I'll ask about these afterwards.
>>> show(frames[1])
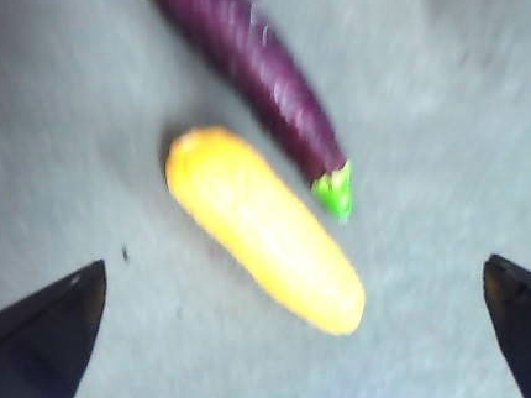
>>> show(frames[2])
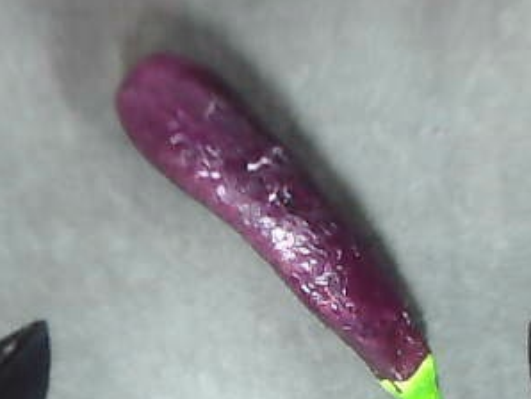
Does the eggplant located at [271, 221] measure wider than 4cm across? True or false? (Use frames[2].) false
